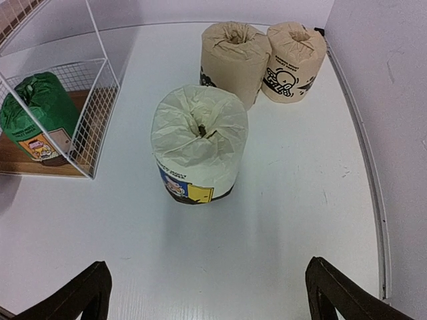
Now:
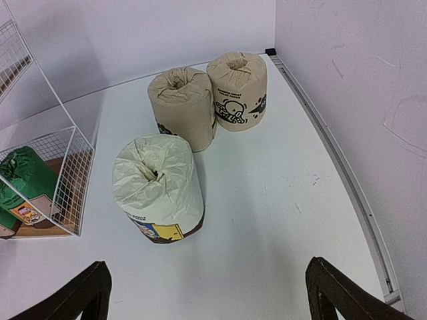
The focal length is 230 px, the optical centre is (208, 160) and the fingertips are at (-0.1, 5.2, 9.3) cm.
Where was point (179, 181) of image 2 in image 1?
[235, 145]
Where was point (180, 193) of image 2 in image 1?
[233, 157]
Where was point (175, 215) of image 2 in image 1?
[216, 178]
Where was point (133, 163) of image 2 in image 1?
[181, 113]
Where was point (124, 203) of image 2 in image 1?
[166, 156]
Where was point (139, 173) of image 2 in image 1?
[187, 125]
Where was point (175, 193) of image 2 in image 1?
[229, 156]
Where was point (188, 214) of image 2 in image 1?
[227, 180]
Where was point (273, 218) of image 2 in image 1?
[301, 200]
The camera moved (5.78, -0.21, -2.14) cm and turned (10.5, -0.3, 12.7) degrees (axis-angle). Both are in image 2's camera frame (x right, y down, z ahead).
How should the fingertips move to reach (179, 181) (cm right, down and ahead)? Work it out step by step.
In image 1: (235, 145)
Lens distortion: small
Without the rotation = (235, 145) rotated by (-10.5, 0.3, -12.7) degrees = (237, 181)
Disparity in x = 237 - 179 = 58 px
Pixels from centre = 237 - 208 = 29 px
Depth = (focal length * move right - pixels from centre * move ahead) / disparity = (230 * 5.78 - 29 * (-2.14)) / 58 = (1329.4 - (-62.06)) / 58 = 1391.46 / 58 = 24.0 cm
Right of the camera = (x - centre x) * depth / focal length = (179 - 208) * 24.0 / 230 = -3.0 cm
Down from the camera = (y - centre y) * depth / focal length = (181 - 160) * 24.0 / 230 = 2.2 cm
From the fingertips = (right, down, depth) - fingertips = (-3.0, 2.2, 24.0) - (-0.1, 5.2, 9.3) = (-2.9, -3.0, 14.7) cm
Between the fingers? no
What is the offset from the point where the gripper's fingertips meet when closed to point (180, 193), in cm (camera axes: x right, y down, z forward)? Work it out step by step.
In image 1: (233, 157)
Lens distortion: small
Without the rotation = (233, 157) rotated by (-10.5, 0.3, -12.7) degrees = (238, 194)
Disparity in x = 238 - 180 = 58 px
Pixels from centre = 238 - 208 = 30 px
Depth = (focal length * move right - pixels from centre * move ahead) / disparity = (230 * 5.78 - 30 * (-2.14)) / 58 = (1329.4 - (-64.2)) / 58 = 1393.6 / 58 = 24.0 cm
Right of the camera = (x - centre x) * depth / focal length = (180 - 208) * 24.0 / 230 = -2.9 cm
Down from the camera = (y - centre y) * depth / focal length = (193 - 160) * 24.0 / 230 = 3.4 cm
From the fingertips = (right, down, depth) - fingertips = (-2.9, 3.4, 24.0) - (-0.1, 5.2, 9.3) = (-2.8, -1.8, 14.7) cm
Between the fingers? no
